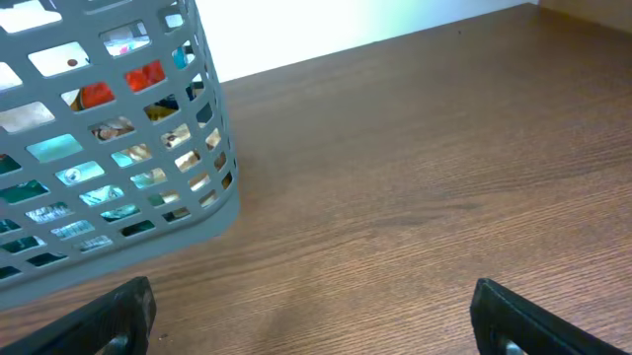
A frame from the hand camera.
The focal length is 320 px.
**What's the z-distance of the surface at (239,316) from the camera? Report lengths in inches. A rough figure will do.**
10 inches

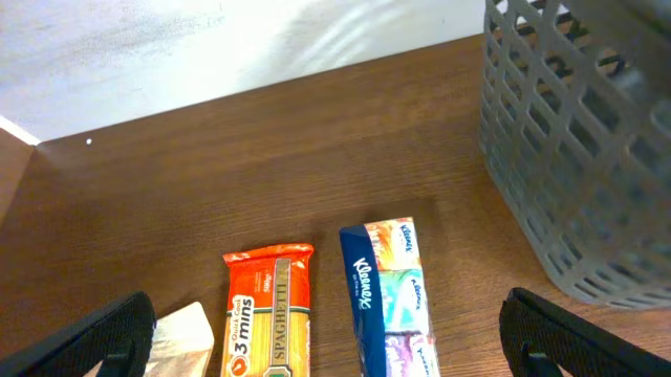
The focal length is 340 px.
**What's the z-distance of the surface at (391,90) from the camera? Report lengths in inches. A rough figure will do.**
19 inches

